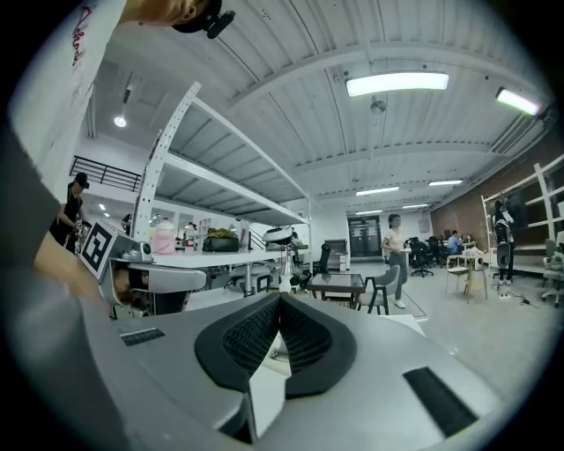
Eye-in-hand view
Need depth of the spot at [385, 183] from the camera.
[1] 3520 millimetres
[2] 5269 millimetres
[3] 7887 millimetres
1
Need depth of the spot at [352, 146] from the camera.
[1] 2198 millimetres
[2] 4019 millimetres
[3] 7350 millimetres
1
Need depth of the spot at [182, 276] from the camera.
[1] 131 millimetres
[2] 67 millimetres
1
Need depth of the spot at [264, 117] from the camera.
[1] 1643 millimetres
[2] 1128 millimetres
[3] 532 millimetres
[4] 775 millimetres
1
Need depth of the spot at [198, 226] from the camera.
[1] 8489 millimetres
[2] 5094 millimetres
2
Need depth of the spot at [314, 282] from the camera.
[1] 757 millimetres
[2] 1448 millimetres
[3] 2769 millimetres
2
